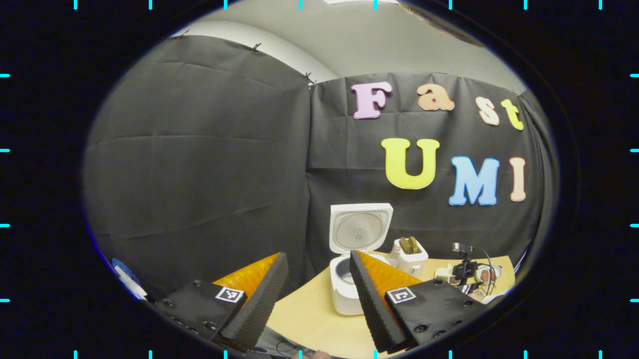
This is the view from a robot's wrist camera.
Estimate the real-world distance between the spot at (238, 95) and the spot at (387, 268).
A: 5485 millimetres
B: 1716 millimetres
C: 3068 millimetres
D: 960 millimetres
D: 960 millimetres

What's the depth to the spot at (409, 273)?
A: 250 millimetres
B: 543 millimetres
B: 543 millimetres

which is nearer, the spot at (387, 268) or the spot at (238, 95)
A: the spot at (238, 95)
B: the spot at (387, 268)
B: the spot at (387, 268)

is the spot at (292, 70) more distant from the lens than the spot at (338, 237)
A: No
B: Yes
B: Yes

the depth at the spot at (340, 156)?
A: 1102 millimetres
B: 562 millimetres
A: 1102 millimetres

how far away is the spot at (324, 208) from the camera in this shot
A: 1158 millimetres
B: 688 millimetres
A: 1158 millimetres

